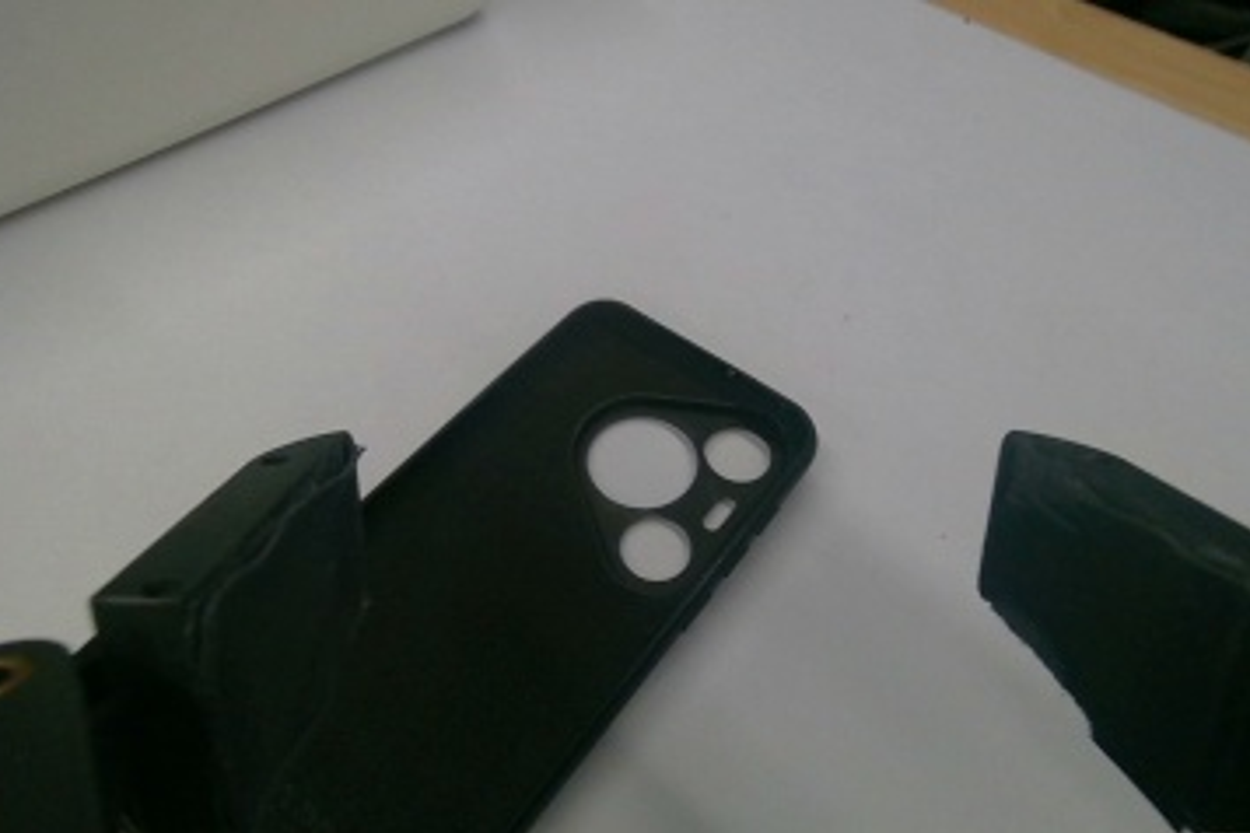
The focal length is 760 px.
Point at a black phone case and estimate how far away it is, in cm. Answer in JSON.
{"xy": [509, 638], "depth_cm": 17.3}
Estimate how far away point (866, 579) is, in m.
0.183
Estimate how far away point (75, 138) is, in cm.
24.3
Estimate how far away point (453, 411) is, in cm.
21.1
